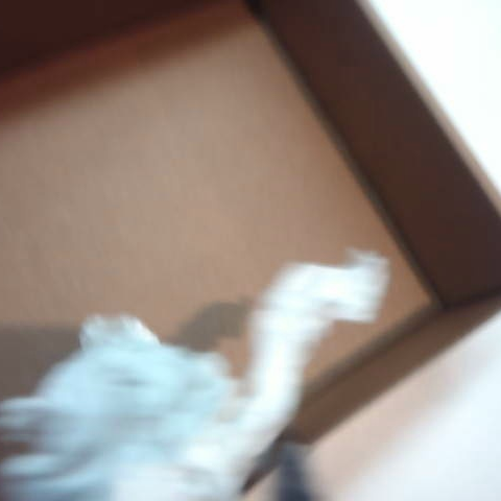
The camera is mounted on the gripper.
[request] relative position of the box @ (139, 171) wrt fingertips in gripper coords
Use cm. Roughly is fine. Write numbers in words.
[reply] Left five centimetres, up one centimetre, forward thirteen centimetres
